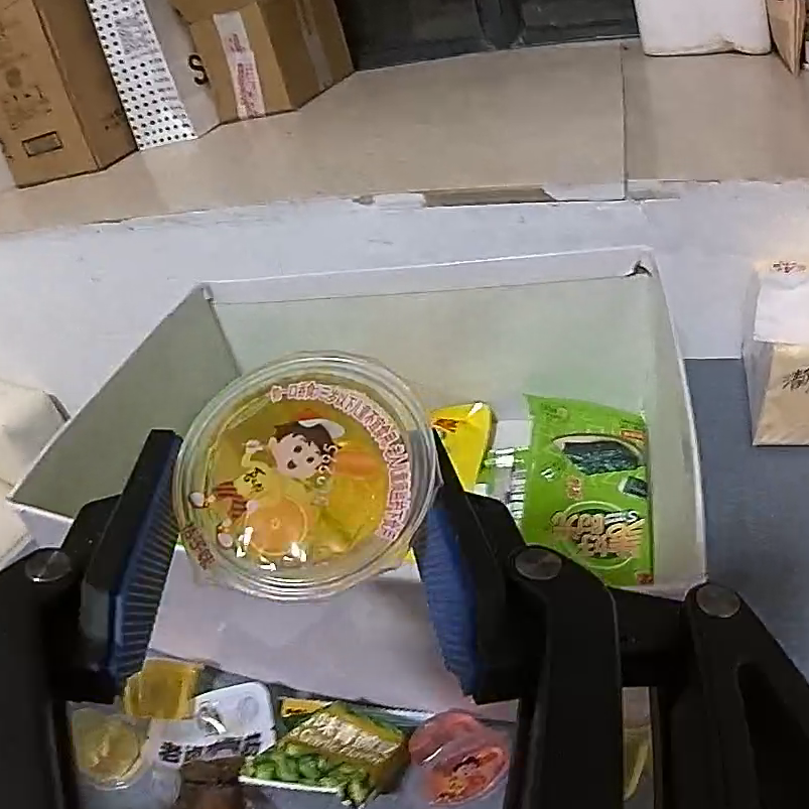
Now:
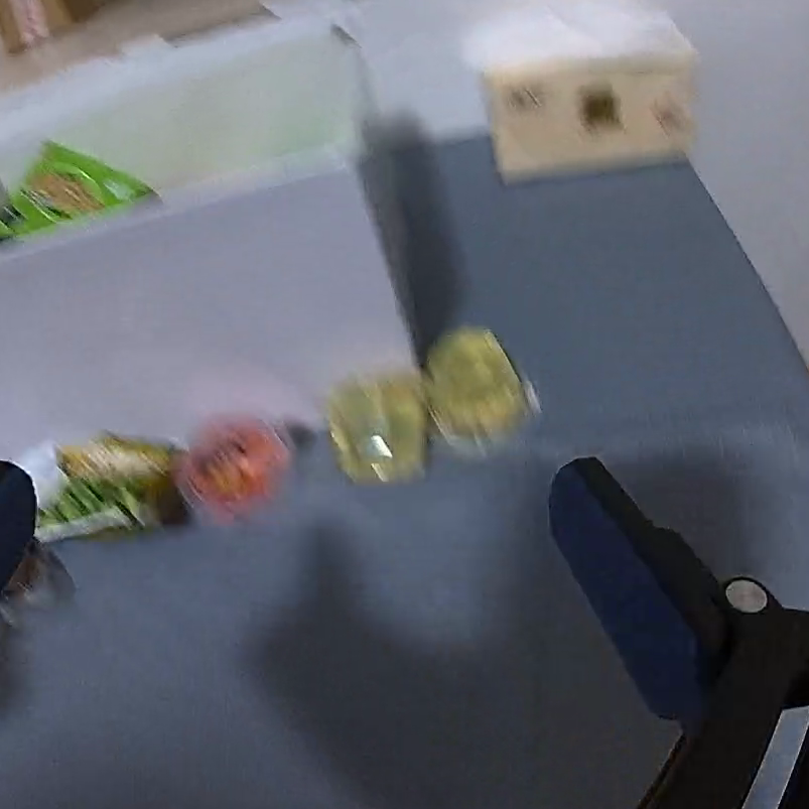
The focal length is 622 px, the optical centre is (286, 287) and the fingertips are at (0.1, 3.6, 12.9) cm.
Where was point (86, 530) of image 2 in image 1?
[299, 789]
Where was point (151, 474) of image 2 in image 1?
[378, 757]
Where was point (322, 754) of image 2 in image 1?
out of view
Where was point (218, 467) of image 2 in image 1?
[448, 774]
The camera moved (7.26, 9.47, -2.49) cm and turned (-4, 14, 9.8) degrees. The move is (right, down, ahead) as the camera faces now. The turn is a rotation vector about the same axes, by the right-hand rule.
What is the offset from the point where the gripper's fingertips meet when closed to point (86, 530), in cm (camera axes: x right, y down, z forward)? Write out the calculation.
In image 1: (299, 789)
Lens distortion: too large to triangulate
Depth by eye ≈ 23.3 cm
Right of the camera ≈ -8.3 cm
Down from the camera ≈ 10.0 cm
Offset = (right, down, depth) − fingertips = (-8.3, 10.0, 23.3) − (0.1, 3.6, 12.9) = (-8.4, 6.4, 10.4) cm
Would closing now pinch that exact spot? no
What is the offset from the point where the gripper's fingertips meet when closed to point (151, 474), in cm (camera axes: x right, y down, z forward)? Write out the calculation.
In image 1: (378, 757)
Lens distortion: too large to triangulate
Depth by eye ≈ 23.9 cm
Right of the camera ≈ -5.4 cm
Down from the camera ≈ 7.5 cm
Offset = (right, down, depth) − fingertips = (-5.4, 7.5, 23.9) − (0.1, 3.6, 12.9) = (-5.5, 3.9, 11.0) cm
Would closing now pinch that exact spot? no
